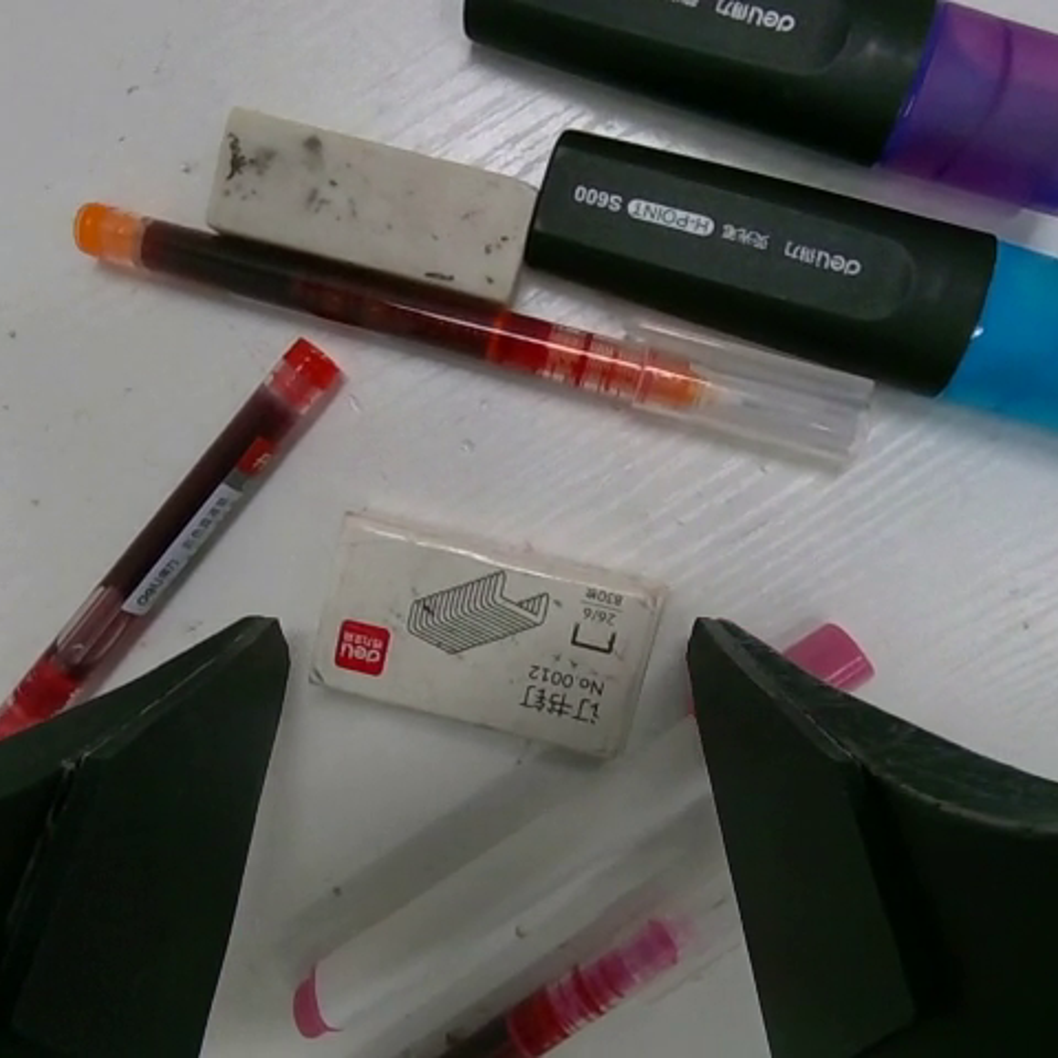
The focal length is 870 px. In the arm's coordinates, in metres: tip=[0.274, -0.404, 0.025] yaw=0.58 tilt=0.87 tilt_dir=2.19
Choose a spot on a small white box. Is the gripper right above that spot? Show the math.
Small white box: at (490, 633)
Spot straight below the gripper: (486, 631)
Gap right in the picture ≈ 0.000 m
Gap up in the picture ≈ -0.001 m
Picture right, in the arm's axes = (cos(yaw), sin(yaw)) = (cos(0.58), sin(0.58)) = (0.836, 0.548)
Picture up, in the arm's axes = (-sin(yaw), cos(yaw)) = (-0.548, 0.836)
Move = gap right × picture right + gap up × picture up = 0.000 × (0.836, 0.548) + (-0.001) × (-0.548, 0.836) = (0.001, -0.001) m
New position = tip + move = (0.274, -0.404) + (0.001, -0.001) = (0.275, -0.405) m
Length of the move = √(0.001² + (-0.001)²) = 0.001 m
Lined up (within 0.02 m)? 0.001 < 0.02, so yes
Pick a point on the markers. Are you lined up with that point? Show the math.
Markers: at (776, 232)
Spot straight below the gripper: (486, 631)
Gap right in the picture ≈ 0.048 m
Gap up in the picture ≈ 0.066 m
Picture right, in the arm's axes = (cos(yaw), sin(yaw)) = (cos(0.58), sin(0.58)) = (0.836, 0.548)
Picture up, in the arm's axes = (-sin(yaw), cos(yaw)) = (-0.548, 0.836)
Move = gap right × picture right + gap up × picture up = 0.048 × (0.836, 0.548) + 0.066 × (-0.548, 0.836) = (0.004, 0.081) m
New position = tip + move = (0.274, -0.404) + (0.004, 0.081) = (0.278, -0.323) m
Length of the move = √(0.004² + 0.081²) = 0.081 m
Lined up (within 0.02 m)? 0.081 ≥ 0.02, so no
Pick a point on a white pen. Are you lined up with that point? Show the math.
White pen: at (512, 882)
Spot straight below the gripper: (486, 631)
Gap right in the picture ≈ 0.003 m
Gap up in the picture ≈ -0.048 m
Picture right, in the arm's axes = (cos(yaw), sin(yaw)) = (cos(0.58), sin(0.58)) = (0.836, 0.548)
Picture up, in the arm's axes = (-sin(yaw), cos(yaw)) = (-0.548, 0.836)
Move = gap right × picture right + gap up × picture up = 0.003 × (0.836, 0.548) + (-0.048) × (-0.548, 0.836) = (0.029, -0.038) m
New position = tip + move = (0.274, -0.404) + (0.029, -0.038) = (0.303, -0.442) m
Length of the move = √(0.029² + (-0.038)²) = 0.048 m
Lined up (within 0.02 m)? 0.048 ≥ 0.02, so no
